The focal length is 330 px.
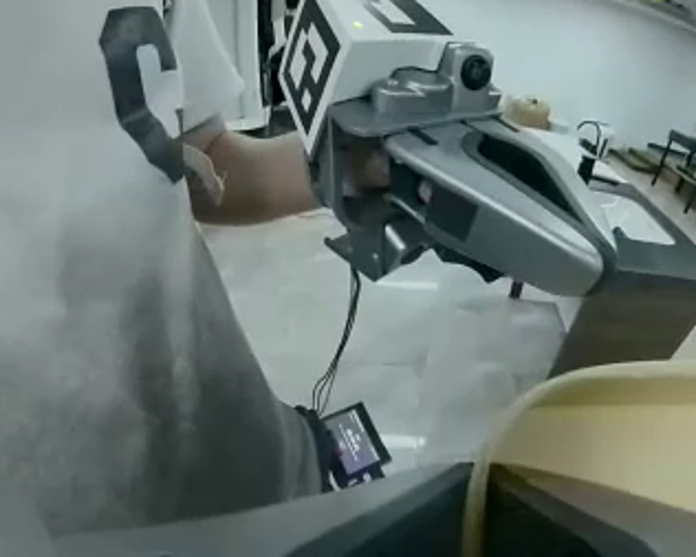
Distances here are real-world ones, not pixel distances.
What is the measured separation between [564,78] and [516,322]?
187.66 inches

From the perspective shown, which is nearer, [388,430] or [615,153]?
[388,430]

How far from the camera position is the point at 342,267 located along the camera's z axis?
7.108 ft

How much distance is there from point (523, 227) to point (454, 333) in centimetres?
160.7

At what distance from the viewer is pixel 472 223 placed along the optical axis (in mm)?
122

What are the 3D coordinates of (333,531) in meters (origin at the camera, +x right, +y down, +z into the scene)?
(-0.008, 0.058, 0.069)

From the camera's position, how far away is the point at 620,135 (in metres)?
3.997

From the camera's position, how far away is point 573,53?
3740mm

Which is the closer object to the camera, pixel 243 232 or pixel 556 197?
pixel 556 197

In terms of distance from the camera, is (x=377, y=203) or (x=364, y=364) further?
(x=364, y=364)

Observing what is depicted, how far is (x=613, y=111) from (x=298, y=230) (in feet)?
16.888

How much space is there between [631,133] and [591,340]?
17.928 ft

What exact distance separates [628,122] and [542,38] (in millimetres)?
1970

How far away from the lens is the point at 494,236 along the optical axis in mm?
117

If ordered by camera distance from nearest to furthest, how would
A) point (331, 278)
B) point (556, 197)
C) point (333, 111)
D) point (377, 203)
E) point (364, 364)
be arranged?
point (556, 197), point (333, 111), point (377, 203), point (364, 364), point (331, 278)

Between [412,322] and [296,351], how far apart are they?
23.53 inches

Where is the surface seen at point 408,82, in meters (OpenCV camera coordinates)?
(0.022, -0.090, 0.141)

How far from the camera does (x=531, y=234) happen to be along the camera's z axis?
0.343ft

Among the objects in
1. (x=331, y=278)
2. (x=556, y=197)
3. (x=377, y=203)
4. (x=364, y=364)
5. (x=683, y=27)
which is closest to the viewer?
(x=556, y=197)

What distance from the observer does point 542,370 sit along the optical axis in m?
1.348

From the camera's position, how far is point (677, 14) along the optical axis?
8.205ft

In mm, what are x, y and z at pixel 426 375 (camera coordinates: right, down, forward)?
(333, 439, 1446)

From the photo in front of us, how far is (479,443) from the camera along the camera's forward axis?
3.752ft
